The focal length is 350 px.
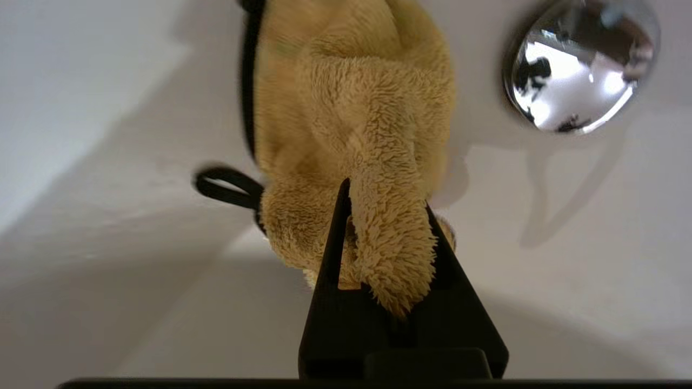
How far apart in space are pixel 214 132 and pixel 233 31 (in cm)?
5.5

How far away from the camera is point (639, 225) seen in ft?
0.776

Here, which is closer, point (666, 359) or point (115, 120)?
point (115, 120)

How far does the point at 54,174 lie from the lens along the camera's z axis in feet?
0.639

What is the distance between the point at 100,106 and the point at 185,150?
0.046 metres

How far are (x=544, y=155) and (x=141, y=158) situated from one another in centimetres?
24.3

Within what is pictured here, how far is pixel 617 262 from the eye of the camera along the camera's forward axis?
0.827 ft

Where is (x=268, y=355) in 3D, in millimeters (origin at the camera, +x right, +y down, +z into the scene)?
(-55, 109, 248)

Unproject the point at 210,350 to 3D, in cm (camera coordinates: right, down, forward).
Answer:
(-9.6, 10.6, 24.8)

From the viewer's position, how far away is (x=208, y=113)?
19.8 cm

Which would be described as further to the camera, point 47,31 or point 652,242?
point 652,242

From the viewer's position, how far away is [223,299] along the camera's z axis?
0.788 ft

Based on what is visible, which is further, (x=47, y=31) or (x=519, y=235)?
(x=519, y=235)

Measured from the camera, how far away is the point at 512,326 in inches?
11.01

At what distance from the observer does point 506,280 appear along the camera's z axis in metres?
0.264

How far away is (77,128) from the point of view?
186 millimetres

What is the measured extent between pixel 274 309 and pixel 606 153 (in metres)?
0.237

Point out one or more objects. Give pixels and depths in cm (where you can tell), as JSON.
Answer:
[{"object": "mustard-yellow towel", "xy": [351, 108]}, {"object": "chrome drain plug", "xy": [581, 65], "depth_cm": 18.4}]
